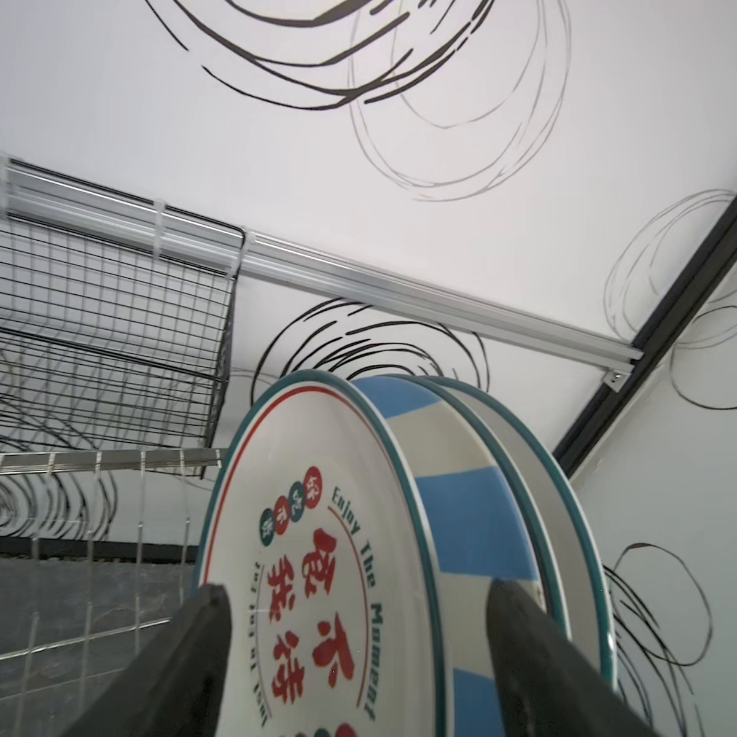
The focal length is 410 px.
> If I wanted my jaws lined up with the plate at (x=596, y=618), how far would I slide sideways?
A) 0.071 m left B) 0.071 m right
B
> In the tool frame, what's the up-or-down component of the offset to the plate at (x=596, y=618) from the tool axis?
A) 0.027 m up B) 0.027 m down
B
